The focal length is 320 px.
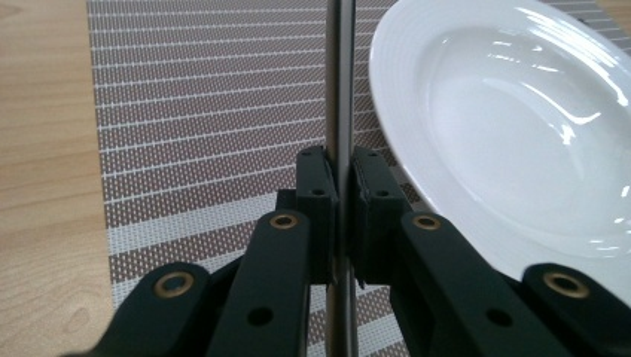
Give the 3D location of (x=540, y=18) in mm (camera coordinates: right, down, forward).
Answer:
(155, -110, 221)

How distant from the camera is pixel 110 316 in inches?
4.68

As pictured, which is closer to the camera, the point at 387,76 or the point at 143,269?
the point at 143,269

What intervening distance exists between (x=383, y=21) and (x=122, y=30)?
0.14 metres

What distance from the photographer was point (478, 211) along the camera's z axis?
0.14 metres

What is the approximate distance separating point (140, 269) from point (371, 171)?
100mm

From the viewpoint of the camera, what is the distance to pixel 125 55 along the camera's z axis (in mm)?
171

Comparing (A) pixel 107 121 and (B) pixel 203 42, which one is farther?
(B) pixel 203 42

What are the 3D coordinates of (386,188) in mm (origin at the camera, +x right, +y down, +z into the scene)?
(18, 2, 81)

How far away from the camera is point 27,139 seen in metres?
0.14

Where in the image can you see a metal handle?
[340,89]

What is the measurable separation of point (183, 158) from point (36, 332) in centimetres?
8.3

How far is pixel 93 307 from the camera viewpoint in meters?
0.12

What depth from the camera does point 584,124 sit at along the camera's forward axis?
21.2cm

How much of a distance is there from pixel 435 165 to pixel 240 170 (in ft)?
0.30

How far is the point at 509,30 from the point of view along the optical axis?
0.704 feet

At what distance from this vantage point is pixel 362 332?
136 mm

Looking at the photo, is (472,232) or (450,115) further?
(450,115)
